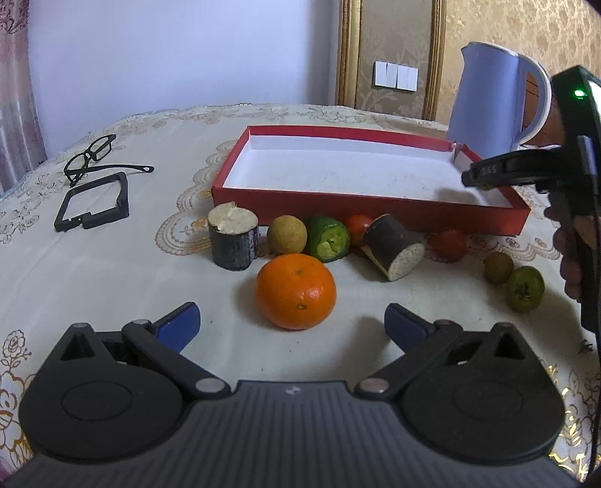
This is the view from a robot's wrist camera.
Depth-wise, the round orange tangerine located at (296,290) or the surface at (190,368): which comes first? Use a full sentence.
Looking at the round orange tangerine located at (296,290) and the surface at (190,368), the camera sits closer to the surface at (190,368).
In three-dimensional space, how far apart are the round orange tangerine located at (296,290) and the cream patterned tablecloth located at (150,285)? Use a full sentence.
Going straight from the round orange tangerine located at (296,290) to the cream patterned tablecloth located at (150,285) covers 105 millimetres.
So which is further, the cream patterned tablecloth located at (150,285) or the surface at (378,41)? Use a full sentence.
Given the cream patterned tablecloth located at (150,285) and the surface at (378,41), the farther one from the lens is the surface at (378,41).
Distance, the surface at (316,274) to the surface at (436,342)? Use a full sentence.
The real-world distance between the surface at (316,274) and the surface at (436,342) is approximately 77 millimetres.
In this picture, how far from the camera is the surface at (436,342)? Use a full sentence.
The distance between the lens and the surface at (436,342) is 78 millimetres.
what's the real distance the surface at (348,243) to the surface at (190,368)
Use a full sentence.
The distance from the surface at (348,243) to the surface at (190,368) is 148 millimetres.
